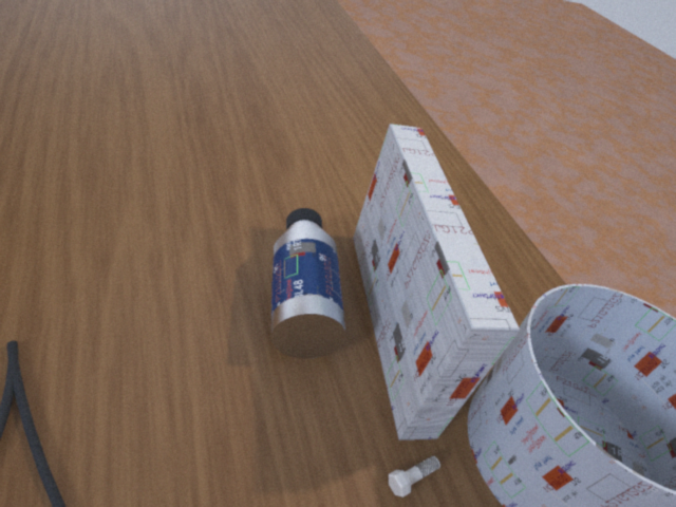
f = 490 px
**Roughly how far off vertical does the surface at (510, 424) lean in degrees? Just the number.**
3

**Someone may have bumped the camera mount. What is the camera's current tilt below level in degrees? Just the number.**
42

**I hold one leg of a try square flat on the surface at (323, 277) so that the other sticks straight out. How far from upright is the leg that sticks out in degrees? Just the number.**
18

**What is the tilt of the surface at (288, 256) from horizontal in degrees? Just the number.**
40

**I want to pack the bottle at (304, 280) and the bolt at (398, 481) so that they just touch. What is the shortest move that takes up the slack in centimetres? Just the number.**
8.5

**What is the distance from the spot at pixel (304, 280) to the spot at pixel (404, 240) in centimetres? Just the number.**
7.1

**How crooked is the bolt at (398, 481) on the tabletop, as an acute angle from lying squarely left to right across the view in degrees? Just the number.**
31

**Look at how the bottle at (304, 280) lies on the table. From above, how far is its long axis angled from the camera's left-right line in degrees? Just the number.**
86

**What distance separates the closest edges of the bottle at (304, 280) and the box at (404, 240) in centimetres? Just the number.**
2.8

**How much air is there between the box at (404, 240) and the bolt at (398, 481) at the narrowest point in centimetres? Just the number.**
1.4

